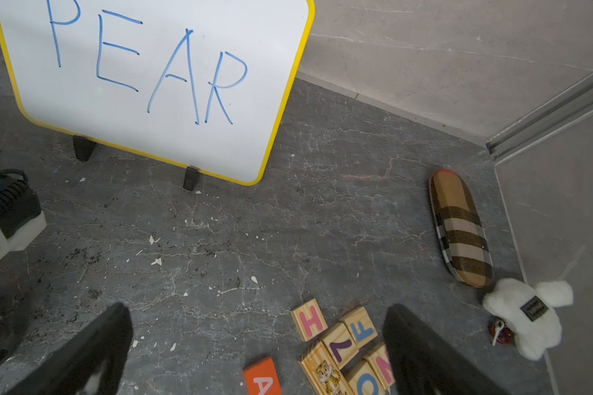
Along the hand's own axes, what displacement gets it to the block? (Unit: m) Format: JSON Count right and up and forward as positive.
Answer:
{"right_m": -0.002, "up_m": -0.200, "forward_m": 0.076}
